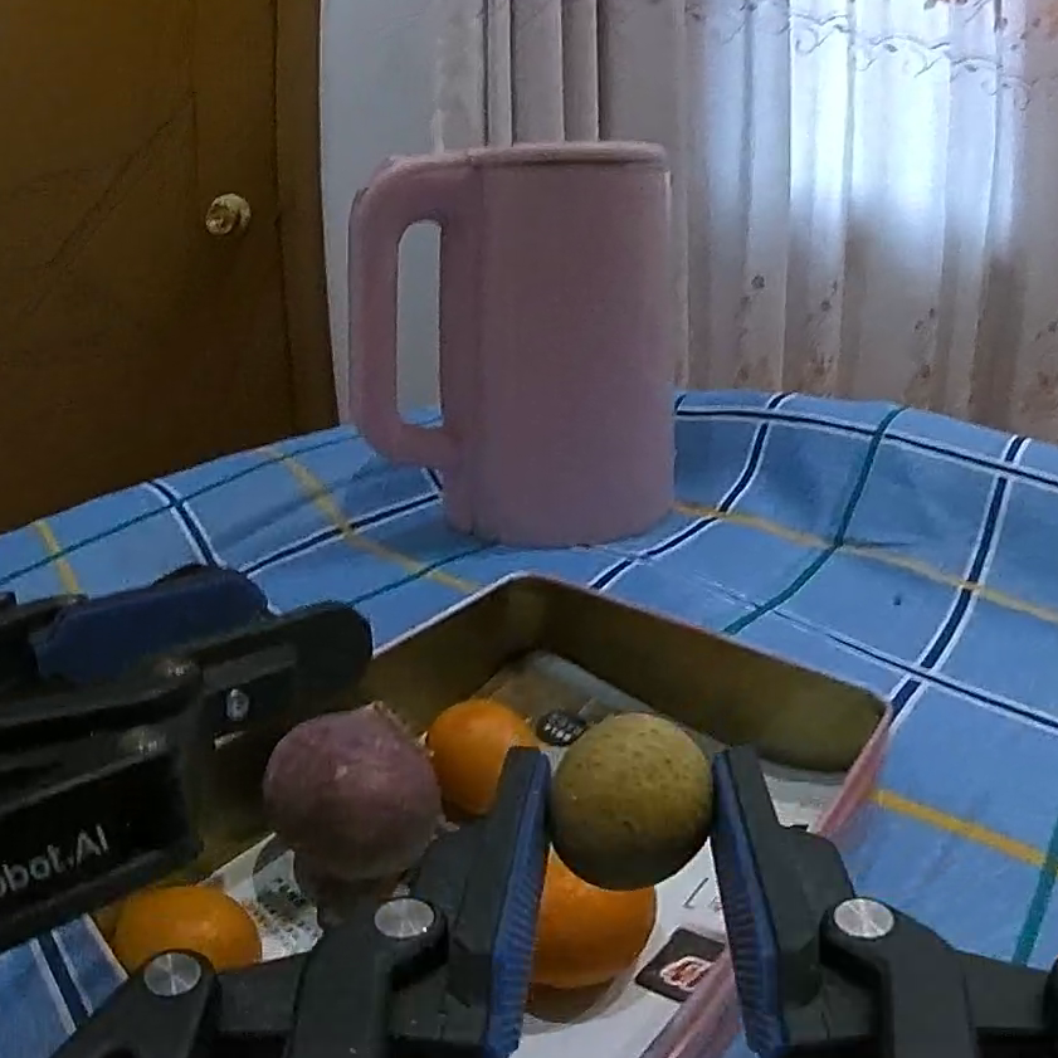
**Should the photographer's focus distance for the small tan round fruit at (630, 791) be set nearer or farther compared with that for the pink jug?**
nearer

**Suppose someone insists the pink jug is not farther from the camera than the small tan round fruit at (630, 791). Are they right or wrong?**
wrong

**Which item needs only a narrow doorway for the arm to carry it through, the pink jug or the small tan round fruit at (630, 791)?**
the small tan round fruit

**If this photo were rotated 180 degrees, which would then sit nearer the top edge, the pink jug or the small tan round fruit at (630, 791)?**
the small tan round fruit

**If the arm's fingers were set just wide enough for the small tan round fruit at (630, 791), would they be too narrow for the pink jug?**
yes

